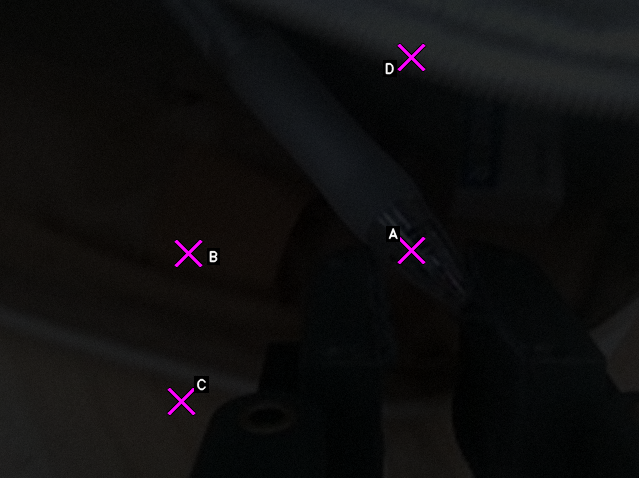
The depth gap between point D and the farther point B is 5.6 cm.
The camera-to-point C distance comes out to 12.7 cm.
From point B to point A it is 4.9 cm.
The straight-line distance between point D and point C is 8.1 cm.
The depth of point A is 9.2 cm.
